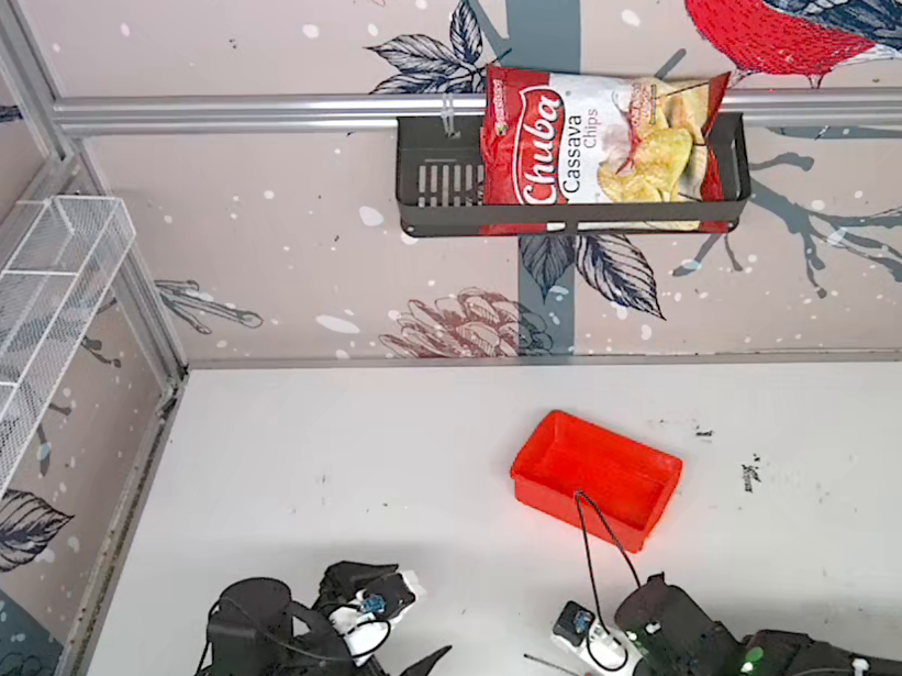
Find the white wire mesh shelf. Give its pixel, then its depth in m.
(19, 336), 0.829 m
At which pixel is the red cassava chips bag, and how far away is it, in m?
(552, 135), 0.890 m
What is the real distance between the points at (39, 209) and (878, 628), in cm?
108.4
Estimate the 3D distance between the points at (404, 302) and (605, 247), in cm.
31.0
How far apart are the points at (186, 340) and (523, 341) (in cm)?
52.5
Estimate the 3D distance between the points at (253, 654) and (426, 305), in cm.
69.6
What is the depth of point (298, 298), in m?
1.180
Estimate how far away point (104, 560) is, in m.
1.074
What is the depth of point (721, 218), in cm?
91.7
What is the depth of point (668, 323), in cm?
123.3
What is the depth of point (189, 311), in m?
1.204
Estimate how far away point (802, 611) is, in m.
0.963
